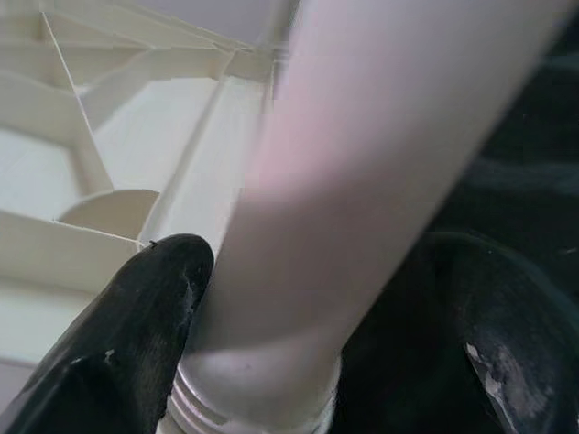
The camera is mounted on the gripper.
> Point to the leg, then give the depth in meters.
362,180, 0.065 meters
